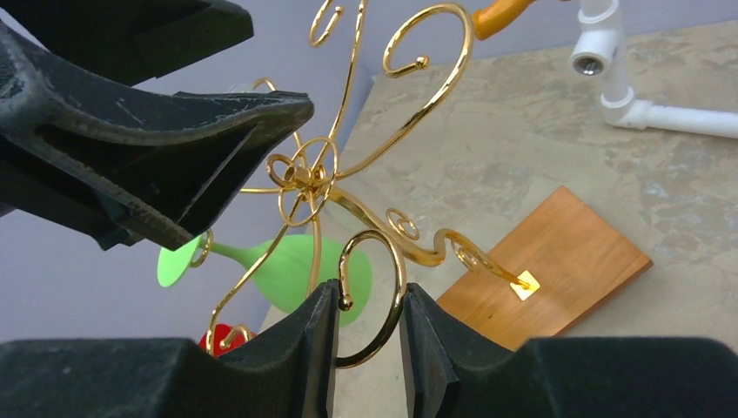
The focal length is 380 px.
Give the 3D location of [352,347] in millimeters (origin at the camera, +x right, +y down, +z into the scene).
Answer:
(-33, 195, 547)

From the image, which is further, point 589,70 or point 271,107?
point 589,70

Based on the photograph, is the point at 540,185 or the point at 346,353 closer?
the point at 540,185

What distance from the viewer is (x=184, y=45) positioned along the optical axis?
0.540 feet

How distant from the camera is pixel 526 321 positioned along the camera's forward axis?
0.404 metres

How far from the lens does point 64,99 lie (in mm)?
80

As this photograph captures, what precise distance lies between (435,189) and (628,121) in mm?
264

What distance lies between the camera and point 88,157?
97 millimetres

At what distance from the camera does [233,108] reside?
0.457 ft

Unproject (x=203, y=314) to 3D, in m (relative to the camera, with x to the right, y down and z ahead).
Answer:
(-0.288, 0.169, 0.626)

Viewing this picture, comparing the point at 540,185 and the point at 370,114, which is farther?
the point at 370,114

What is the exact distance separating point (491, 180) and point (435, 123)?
170 mm

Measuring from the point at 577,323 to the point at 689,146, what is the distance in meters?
0.238

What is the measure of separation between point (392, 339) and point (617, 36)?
43.3cm

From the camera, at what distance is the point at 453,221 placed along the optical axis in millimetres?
547

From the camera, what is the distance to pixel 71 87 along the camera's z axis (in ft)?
0.275

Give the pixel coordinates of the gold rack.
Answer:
(305,178)

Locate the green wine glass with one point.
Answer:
(305, 270)

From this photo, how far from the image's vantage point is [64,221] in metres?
0.119
